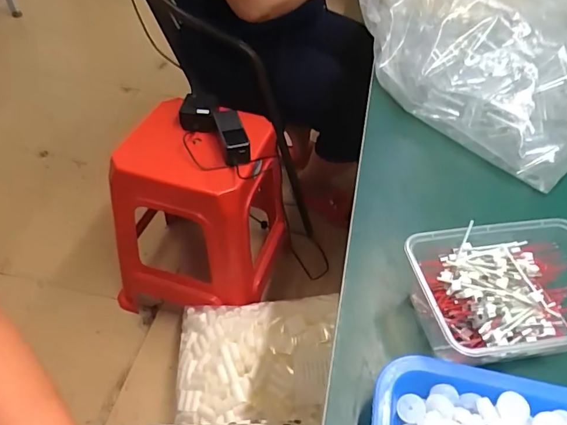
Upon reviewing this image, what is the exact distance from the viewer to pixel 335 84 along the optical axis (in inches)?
44.92

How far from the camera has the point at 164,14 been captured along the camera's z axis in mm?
1112

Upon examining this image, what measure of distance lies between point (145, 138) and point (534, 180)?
0.769 meters

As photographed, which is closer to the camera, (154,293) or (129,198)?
(129,198)

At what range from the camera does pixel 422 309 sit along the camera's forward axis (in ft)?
1.364

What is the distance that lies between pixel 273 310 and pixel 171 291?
0.929 feet

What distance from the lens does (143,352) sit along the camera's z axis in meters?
1.165

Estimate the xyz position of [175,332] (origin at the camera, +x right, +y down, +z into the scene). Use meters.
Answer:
(-0.283, 0.313, 1.179)

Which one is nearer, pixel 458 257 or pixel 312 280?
pixel 458 257

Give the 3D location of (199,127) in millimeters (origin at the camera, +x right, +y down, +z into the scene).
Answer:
(-187, -189, 1022)

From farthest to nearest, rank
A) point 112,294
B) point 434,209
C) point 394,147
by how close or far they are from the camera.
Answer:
point 112,294
point 394,147
point 434,209

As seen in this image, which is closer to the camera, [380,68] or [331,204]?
[380,68]

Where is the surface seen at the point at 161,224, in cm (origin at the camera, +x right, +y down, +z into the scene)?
(-39.2, 3.9, 145.6)

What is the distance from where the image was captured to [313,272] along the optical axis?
1313 mm

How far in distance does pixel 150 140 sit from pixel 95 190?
2.545 ft

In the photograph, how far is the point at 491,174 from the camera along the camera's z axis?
0.577 m

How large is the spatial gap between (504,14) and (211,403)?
32.34 inches

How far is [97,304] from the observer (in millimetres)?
1240

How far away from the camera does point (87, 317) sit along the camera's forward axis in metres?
1.231

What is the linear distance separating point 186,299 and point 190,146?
0.371m

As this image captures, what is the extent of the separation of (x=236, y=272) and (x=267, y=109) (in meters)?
0.484

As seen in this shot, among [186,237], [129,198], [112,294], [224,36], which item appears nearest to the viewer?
[129,198]

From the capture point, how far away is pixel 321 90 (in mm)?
1185
